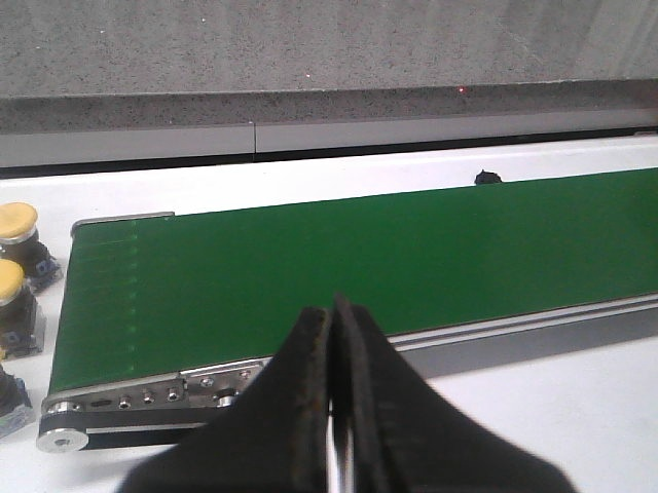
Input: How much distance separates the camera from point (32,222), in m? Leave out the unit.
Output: 0.400
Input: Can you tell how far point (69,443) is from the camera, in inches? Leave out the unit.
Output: 11.5
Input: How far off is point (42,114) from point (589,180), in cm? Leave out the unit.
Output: 54.2
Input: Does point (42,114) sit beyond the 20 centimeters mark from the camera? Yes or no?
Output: yes
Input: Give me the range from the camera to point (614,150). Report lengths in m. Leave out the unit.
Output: 0.678
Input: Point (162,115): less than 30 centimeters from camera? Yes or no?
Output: no
